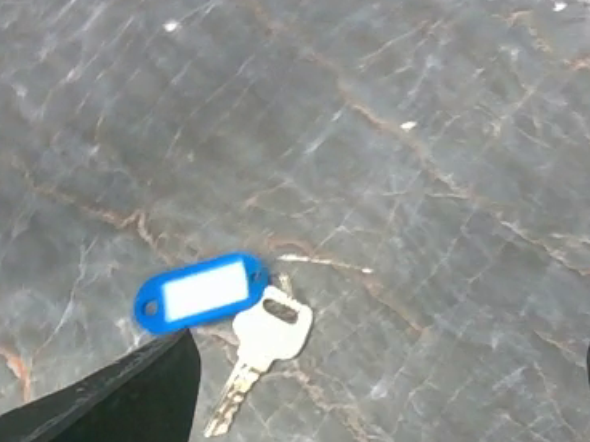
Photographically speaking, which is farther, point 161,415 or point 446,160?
point 446,160

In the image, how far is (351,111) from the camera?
10.25 inches

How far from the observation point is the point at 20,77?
0.30 metres

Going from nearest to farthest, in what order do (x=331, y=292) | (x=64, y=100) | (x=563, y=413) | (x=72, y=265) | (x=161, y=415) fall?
(x=161, y=415) < (x=563, y=413) < (x=331, y=292) < (x=72, y=265) < (x=64, y=100)

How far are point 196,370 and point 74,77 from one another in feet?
0.58

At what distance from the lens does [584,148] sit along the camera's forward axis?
0.771 feet

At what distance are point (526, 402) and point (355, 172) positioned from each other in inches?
3.96

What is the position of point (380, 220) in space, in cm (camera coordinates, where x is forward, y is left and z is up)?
(24.4, -3.1, 0.0)

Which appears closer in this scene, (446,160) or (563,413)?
(563,413)

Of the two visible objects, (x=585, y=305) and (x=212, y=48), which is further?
(x=212, y=48)

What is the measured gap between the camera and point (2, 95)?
29.8 centimetres

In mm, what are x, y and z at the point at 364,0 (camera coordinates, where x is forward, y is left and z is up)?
(275, -28, 86)

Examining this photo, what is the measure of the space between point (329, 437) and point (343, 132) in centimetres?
10.9

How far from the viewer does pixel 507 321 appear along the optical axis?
222 millimetres

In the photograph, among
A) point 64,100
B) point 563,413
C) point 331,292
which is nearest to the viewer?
point 563,413

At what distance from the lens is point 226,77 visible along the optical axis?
277 millimetres

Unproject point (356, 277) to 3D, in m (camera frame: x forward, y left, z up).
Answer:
(0.239, -0.022, -0.020)

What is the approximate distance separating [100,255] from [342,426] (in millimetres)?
109

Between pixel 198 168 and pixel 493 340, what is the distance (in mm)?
125

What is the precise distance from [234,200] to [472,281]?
9.1cm

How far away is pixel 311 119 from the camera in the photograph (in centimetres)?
26.3

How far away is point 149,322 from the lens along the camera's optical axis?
24.9cm

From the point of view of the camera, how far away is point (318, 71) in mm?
269
